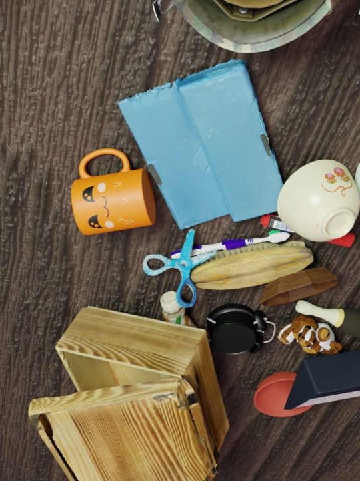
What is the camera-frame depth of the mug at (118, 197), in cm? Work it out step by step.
Edges: (113, 148), (113, 231)
True span parallel to the image plane ≈ 11.4 cm
Span in pixels = 231 - 148 = 83 px
Focal length ≈ 610 px
Depth = focal length * true span / span in pixels = 610 * 11.4 / 83 = 83.8 cm
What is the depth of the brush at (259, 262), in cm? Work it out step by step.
Edges: (191, 278), (312, 252)
True span parallel to the image plane ≈ 19.2 cm
Span in pixels = sqrt((312 - 191)^2 + (278 - 252)^2) = 124 px
Depth = focal length * true span / span in pixels = 610 * 19.2 / 124 = 94.5 cm
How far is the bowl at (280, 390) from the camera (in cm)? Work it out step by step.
Edges: (254, 406), (311, 406)
True span parallel to the image plane ≈ 10.9 cm
Span in pixels = 311 - 254 = 57 px
Depth = focal length * true span / span in pixels = 610 * 10.9 / 57 = 116.6 cm
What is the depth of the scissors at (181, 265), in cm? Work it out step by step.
Edges: (146, 255), (195, 302)
True span parallel to the image plane ≈ 10.4 cm
Span in pixels = sqrt((195 - 146)^2 + (302 - 255)^2) = 68 px
Depth = focal length * true span / span in pixels = 610 * 10.4 / 68 = 93.3 cm
